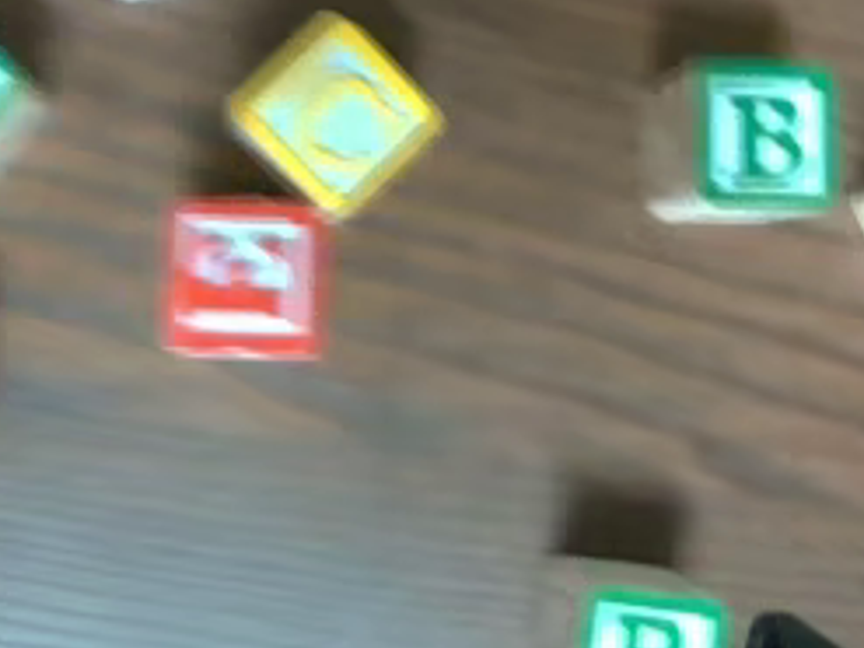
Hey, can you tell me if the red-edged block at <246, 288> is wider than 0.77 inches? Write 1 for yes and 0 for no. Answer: 1
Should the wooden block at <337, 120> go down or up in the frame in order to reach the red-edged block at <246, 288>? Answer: down
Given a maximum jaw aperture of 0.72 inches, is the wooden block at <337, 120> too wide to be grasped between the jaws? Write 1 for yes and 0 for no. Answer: 1
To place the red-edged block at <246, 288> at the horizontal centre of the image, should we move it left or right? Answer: right
